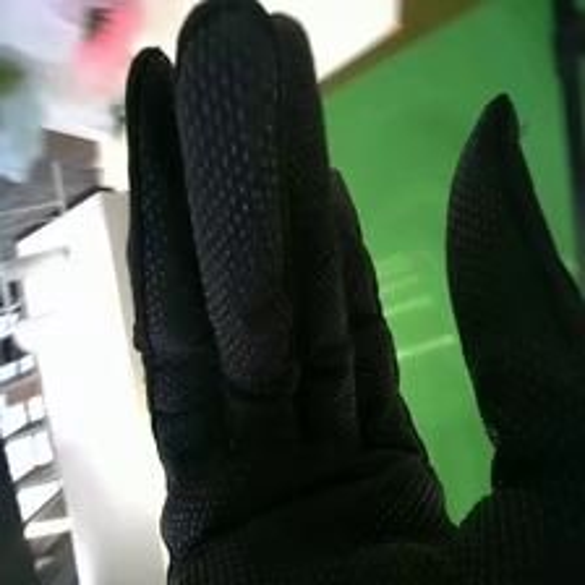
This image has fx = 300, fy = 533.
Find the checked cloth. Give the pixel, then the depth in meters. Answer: I don't see a checked cloth.
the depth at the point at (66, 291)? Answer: 2.79 m.
